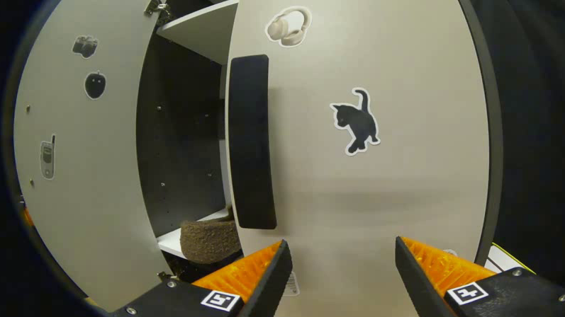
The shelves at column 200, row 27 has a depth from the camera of 36.7 cm.
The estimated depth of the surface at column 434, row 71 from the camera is 14.3 cm.
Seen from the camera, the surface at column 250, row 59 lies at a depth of 13.6 cm.
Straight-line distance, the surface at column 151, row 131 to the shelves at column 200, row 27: 25.1 cm.
